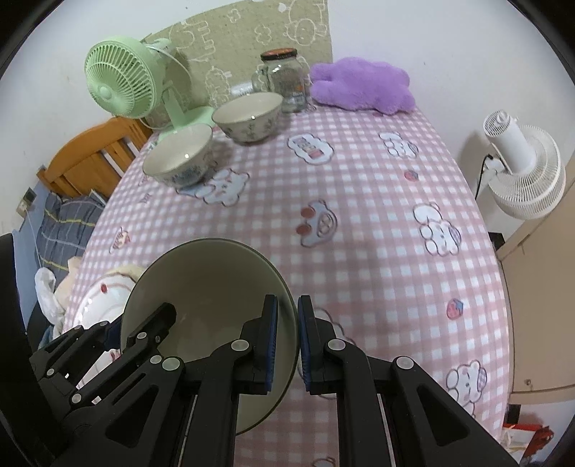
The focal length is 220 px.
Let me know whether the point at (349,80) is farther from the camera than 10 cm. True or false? true
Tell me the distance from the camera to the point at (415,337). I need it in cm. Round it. 18 cm
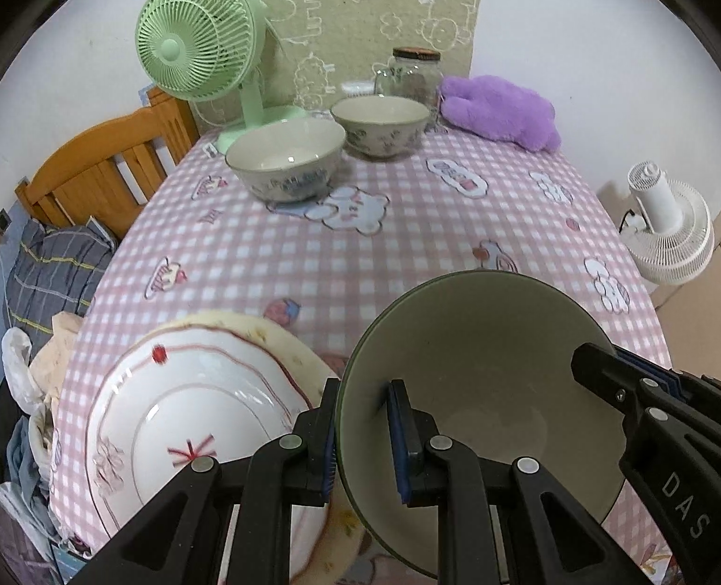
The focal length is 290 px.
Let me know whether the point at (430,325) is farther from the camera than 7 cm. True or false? true
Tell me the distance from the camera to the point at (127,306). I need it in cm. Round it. 24 cm
